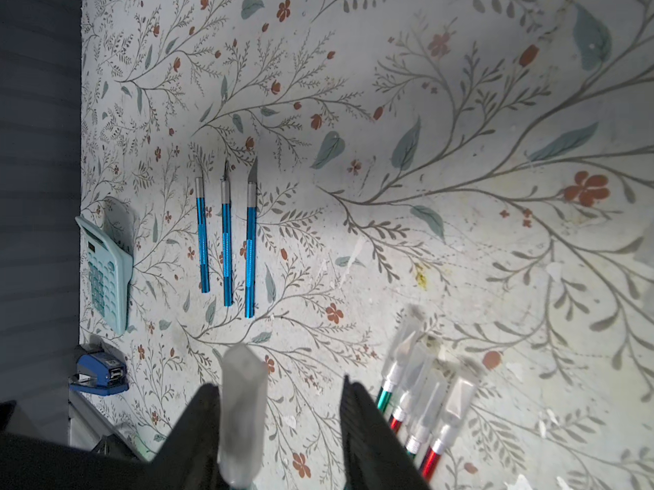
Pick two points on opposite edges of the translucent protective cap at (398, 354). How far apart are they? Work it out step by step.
Actual size ≈ 5.1 cm
Endpoints: (383, 389), (416, 316)
Size in the image = √((416 − 383)² + (389 − 316)²) = 80 px
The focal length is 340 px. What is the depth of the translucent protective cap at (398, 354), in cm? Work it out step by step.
Distance from the camera = focal length × actual size ÷ size in the image = 340 × 5.1 ÷ 80 = 21.7 cm
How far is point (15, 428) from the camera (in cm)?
12.8
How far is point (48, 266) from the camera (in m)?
0.631
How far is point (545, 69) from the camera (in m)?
0.172
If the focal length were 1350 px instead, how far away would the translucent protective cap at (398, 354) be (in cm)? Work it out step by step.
Distance from the camera = focal length × actual size ÷ size in the image = 1350 × 5.1 ÷ 80 = 86.1 cm
